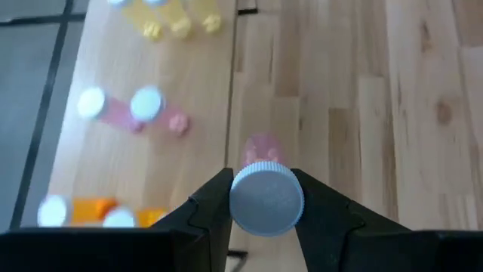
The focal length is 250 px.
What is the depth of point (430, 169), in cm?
32.3
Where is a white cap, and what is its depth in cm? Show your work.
Location: (266, 192)
Opposite edges: (266, 161), (266, 236)
Apparent span = 236 - 161 = 75 px
Physical span: about 2.7 cm
Depth = focal length * physical span / apparent span = 250 * 2.7 / 75 = 9.0 cm
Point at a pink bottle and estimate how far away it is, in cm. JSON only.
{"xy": [152, 110], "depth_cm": 18.7}
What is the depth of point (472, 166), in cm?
31.4
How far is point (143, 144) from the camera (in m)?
0.251
